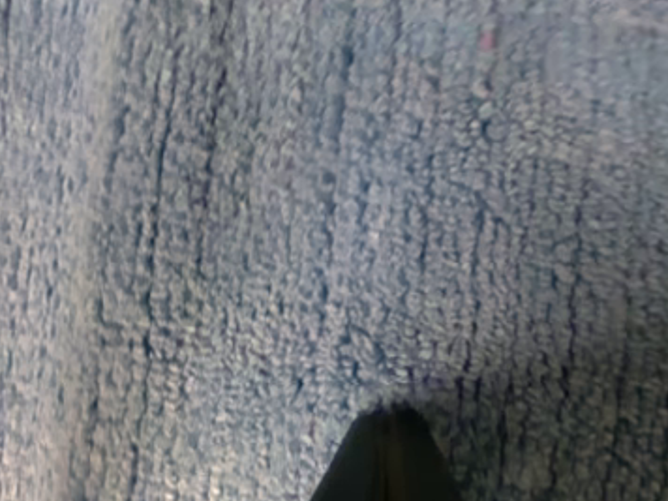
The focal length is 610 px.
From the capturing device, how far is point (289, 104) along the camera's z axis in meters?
0.097

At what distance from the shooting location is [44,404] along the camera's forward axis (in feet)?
0.367

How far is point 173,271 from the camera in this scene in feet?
0.339

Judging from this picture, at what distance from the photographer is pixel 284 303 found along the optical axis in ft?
0.325

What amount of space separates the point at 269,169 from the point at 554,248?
0.046 meters

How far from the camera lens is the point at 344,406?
9.7 centimetres

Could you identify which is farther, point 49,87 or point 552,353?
point 49,87

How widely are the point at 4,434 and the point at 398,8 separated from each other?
0.101 metres

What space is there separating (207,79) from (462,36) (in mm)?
42

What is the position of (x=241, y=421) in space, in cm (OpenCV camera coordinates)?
(-1.5, 2.8, 10.2)

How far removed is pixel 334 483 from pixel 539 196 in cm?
4.9

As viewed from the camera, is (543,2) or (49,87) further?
(49,87)

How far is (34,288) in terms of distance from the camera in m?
0.111

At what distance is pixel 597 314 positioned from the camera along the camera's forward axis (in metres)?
0.087

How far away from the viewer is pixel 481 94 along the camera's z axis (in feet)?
0.295

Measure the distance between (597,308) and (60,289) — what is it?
0.292 feet

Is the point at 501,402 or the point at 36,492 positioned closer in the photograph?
the point at 501,402

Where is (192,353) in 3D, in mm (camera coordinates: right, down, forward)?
(-23, 17, 103)

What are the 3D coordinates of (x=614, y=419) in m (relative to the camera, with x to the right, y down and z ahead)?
(0.041, 0.025, 0.087)

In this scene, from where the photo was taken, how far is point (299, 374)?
99 mm
